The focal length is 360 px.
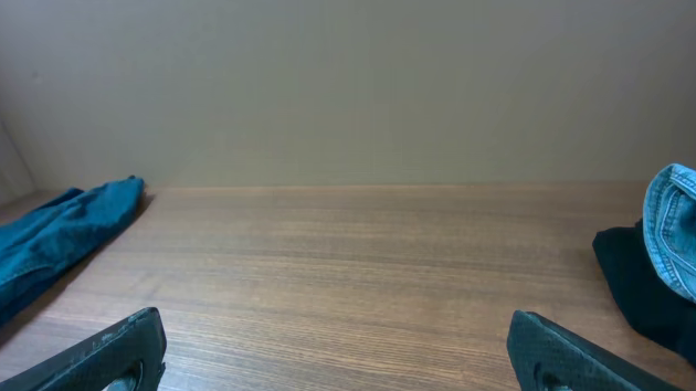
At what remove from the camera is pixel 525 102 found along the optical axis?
526mm

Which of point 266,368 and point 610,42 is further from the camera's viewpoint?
point 610,42

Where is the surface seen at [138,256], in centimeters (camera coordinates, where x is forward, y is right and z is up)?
(52.2, -30.9, -9.0)

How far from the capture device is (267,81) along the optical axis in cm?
60.9

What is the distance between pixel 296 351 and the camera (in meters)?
0.328

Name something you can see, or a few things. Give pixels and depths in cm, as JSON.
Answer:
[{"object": "shorts", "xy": [677, 228], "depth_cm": 30.5}]

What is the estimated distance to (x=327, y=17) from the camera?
21.20 inches

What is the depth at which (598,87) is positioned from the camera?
49.5cm

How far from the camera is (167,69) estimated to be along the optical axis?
64.6cm

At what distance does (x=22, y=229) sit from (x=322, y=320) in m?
0.553

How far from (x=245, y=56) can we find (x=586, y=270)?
0.571 metres

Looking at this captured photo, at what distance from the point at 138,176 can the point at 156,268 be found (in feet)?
1.278

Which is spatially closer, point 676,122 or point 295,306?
point 295,306

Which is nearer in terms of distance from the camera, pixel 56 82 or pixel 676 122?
pixel 676 122

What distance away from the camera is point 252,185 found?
0.719 metres

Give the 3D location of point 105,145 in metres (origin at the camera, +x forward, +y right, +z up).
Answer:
(0.771, -0.530, 0.110)

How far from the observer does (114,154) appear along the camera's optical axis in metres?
0.776

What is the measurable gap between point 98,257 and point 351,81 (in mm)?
475
